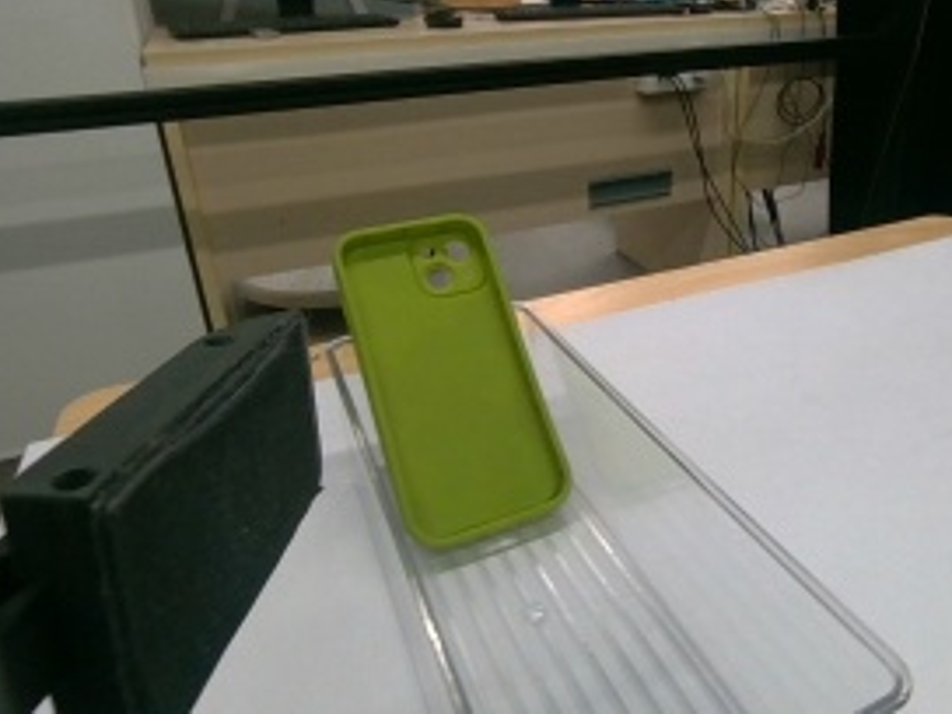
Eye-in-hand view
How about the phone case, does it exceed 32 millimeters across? yes
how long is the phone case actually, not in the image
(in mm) 152
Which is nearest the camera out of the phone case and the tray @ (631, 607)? tray
